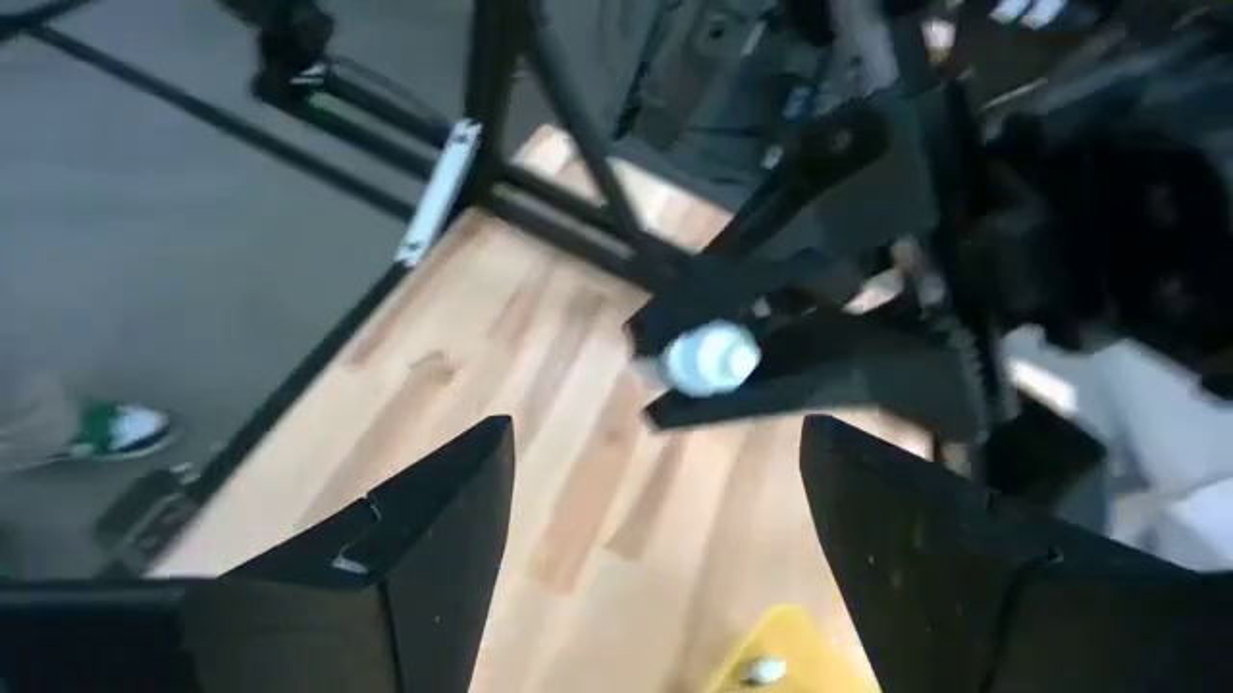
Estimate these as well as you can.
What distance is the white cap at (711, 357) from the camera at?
I'd estimate 14.7 centimeters.
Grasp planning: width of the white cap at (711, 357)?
Looks like 1.6 centimeters.
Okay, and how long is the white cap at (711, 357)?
It's about 2.4 centimeters long.
